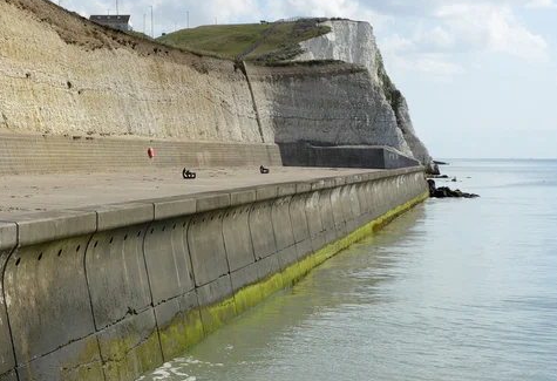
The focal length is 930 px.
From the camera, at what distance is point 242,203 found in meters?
13.0

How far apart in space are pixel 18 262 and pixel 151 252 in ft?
9.29

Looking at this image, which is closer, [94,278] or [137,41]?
[94,278]

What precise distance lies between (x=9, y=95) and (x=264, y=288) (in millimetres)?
24741

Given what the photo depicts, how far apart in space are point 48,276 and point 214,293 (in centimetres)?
459

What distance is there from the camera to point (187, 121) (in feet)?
195

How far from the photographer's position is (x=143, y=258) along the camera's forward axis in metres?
9.02

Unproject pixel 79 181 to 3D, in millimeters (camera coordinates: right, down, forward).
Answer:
(-5554, -263, 25716)

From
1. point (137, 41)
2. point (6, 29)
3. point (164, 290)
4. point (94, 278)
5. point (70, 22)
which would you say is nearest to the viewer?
point (94, 278)

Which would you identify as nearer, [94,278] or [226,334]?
[94,278]

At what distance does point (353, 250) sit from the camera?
948 inches

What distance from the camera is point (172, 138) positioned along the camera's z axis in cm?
5553

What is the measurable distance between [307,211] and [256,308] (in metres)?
6.16

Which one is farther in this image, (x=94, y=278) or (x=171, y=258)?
(x=171, y=258)

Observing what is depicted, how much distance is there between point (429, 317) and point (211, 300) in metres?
3.60

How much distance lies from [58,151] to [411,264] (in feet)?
63.0

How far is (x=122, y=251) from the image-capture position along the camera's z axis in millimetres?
8491

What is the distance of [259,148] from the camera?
229 ft

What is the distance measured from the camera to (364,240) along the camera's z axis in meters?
27.3

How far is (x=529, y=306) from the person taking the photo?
48.2ft

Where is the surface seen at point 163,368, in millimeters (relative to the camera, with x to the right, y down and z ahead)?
(-1126, 1748, 9040)

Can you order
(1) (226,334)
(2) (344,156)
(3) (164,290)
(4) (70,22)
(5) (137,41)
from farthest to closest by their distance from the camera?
(2) (344,156) > (5) (137,41) > (4) (70,22) > (1) (226,334) > (3) (164,290)

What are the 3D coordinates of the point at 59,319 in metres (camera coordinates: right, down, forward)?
(-1.67, 0.98, 7.02)
